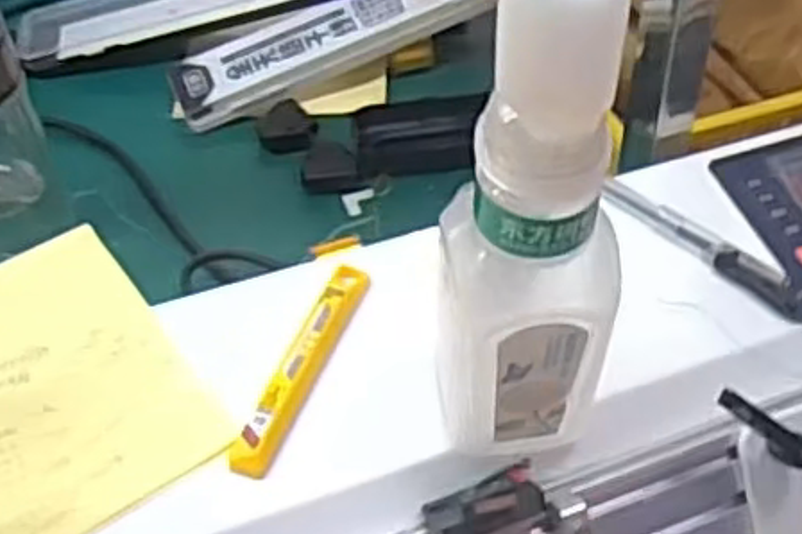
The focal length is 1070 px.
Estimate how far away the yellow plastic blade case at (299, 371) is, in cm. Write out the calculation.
Opposite edges: (356, 265), (240, 475)
Actual size ≈ 9.8 cm
Size in the image = √((356 - 240)² + (475 - 265)²) = 240 px
Distance = focal length · actual size / size in the image = 1070 · 9.8 / 240 = 43.7 cm
